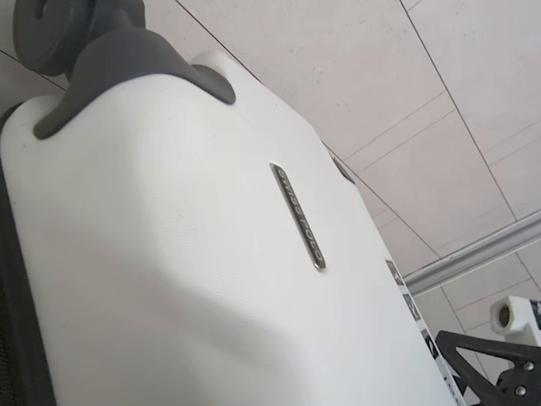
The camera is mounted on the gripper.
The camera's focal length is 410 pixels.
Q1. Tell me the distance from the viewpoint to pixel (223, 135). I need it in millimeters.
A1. around 181 millimetres

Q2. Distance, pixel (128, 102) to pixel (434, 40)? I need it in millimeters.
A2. around 386 millimetres

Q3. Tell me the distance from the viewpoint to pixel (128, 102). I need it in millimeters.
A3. around 152 millimetres

